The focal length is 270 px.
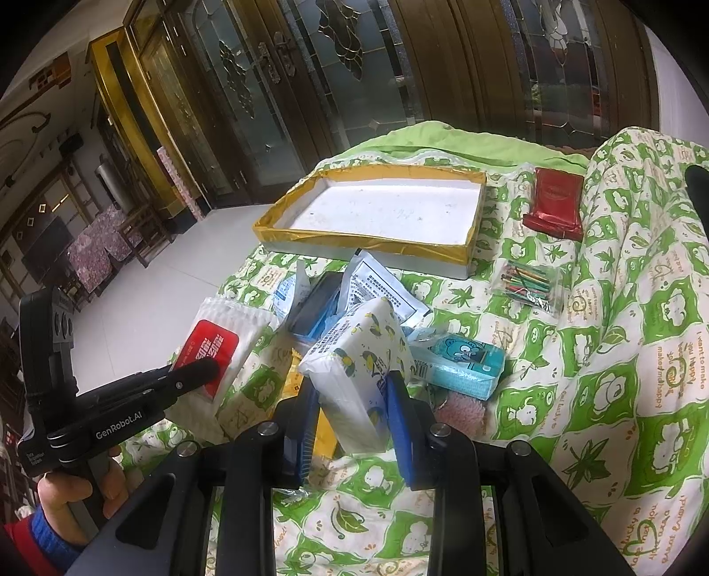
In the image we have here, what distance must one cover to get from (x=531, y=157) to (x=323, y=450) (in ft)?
1.690

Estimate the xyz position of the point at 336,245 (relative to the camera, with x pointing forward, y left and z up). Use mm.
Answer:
(304, 15, 69)

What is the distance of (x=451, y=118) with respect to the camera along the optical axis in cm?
85.5

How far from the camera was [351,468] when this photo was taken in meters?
0.172

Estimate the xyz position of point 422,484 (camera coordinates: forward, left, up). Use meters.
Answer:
(0.061, -0.020, -0.049)

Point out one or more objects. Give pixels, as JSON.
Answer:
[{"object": "green quilt", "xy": [621, 310]}]

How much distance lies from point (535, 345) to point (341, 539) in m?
0.202

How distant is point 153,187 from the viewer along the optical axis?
6.434 feet

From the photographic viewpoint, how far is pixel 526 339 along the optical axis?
19.0 cm

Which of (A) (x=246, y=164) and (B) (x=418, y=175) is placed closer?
(B) (x=418, y=175)

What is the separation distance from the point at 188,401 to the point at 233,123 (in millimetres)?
1982

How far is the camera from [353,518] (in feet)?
0.456

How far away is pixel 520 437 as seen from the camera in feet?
0.455

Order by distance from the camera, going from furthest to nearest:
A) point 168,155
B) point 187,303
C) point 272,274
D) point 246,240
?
point 168,155 → point 246,240 → point 187,303 → point 272,274

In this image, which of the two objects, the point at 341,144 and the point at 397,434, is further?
the point at 341,144

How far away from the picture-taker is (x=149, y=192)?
1.999 m

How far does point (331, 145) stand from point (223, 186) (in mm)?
1345

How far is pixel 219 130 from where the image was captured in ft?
5.137
